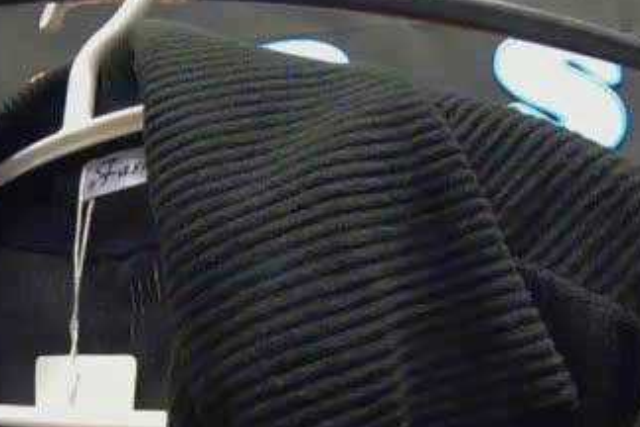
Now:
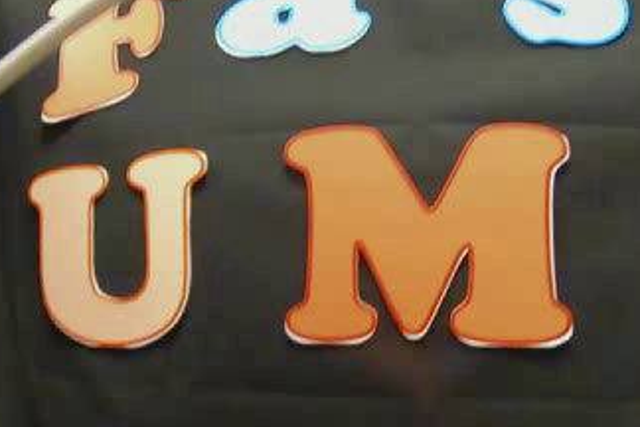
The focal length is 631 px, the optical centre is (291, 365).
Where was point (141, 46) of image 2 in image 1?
hidden
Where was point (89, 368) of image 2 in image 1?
out of view
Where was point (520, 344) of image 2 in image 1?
out of view
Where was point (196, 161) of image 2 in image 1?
hidden
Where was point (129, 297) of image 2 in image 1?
hidden
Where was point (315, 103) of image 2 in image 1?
hidden
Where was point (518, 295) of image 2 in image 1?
hidden
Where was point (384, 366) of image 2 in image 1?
out of view
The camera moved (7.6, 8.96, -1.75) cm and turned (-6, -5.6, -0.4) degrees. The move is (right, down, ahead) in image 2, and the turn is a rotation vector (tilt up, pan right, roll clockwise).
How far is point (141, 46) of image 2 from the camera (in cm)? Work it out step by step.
In image 1: hidden, so can't triangulate
Estimated depth ~ 91.6 cm
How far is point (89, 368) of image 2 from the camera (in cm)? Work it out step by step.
In image 1: out of view, so can't triangulate
Estimated depth ~ 93.9 cm
